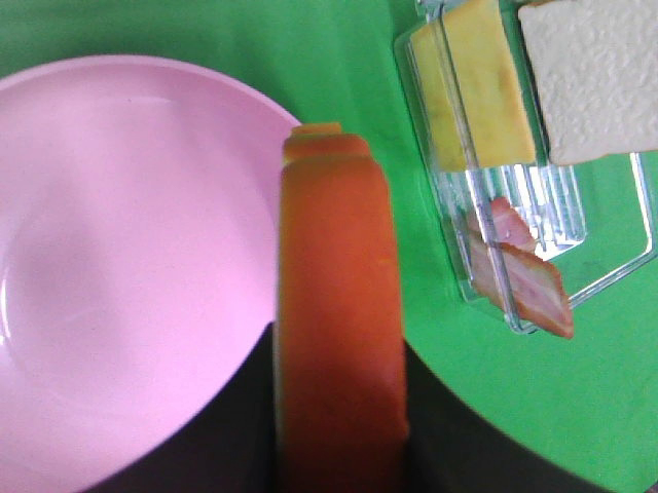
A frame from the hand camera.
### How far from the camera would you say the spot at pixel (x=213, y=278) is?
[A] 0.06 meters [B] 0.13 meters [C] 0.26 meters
[C] 0.26 meters

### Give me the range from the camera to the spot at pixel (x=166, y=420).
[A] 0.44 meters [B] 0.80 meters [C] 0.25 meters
[C] 0.25 meters

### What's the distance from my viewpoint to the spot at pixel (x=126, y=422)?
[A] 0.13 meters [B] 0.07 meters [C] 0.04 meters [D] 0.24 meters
[D] 0.24 meters

